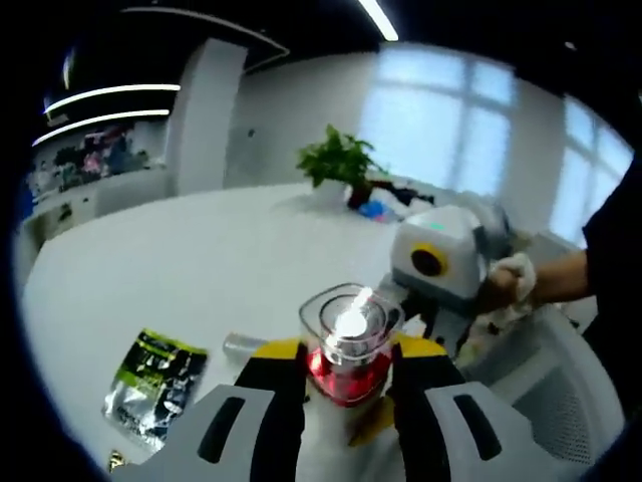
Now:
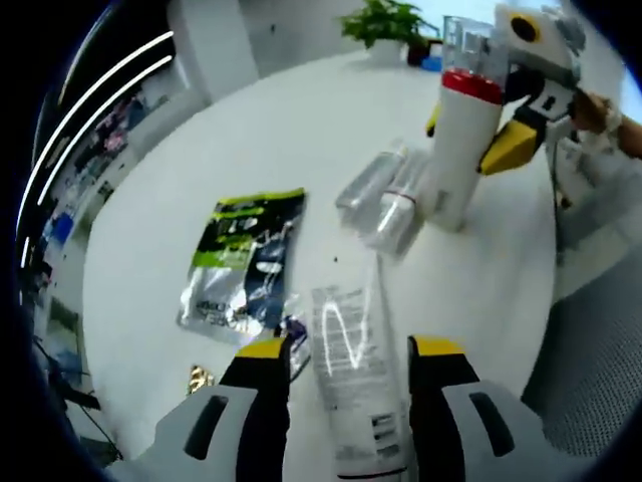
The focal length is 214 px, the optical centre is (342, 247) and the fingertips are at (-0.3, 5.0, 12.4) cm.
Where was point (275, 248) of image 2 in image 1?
[178, 394]
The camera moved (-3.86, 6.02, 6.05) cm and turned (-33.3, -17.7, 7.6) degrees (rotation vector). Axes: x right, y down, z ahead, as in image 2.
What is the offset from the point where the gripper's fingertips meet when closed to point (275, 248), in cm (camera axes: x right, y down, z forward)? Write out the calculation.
Same point in image 1: (178, 394)
Lens distortion: too large to triangulate
Estimated depth ≈ 17.9 cm
Right of the camera ≈ -5.8 cm
Down from the camera ≈ 0.1 cm
Offset = (right, down, depth) - fingertips = (-5.8, 0.1, 17.9) - (-0.3, 5.0, 12.4) = (-5.5, -4.9, 5.5) cm
Would the fingertips close on that exact spot? no
